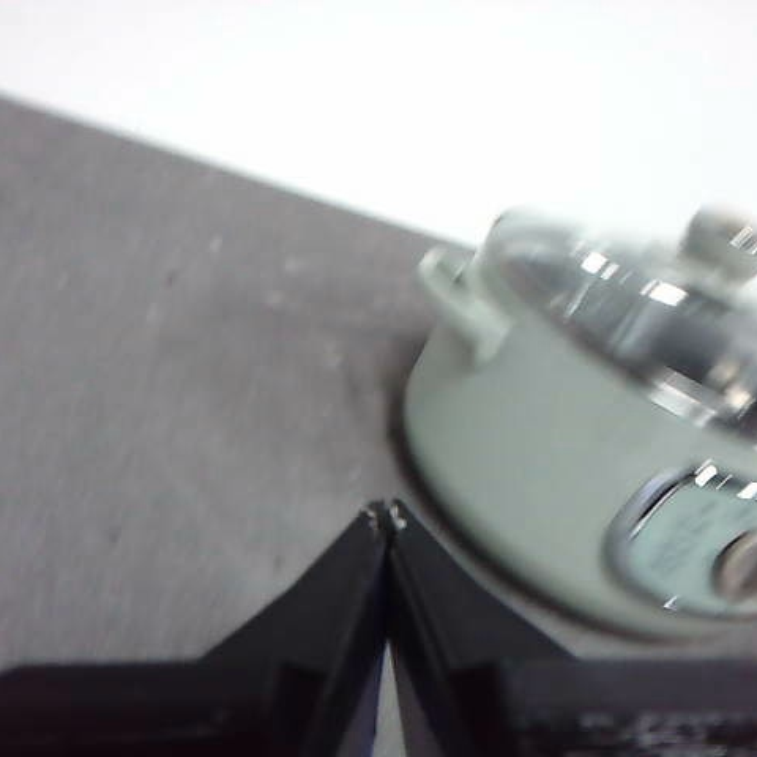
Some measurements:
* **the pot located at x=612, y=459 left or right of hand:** right
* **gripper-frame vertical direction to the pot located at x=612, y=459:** down
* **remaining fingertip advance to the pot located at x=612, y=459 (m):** 0.179
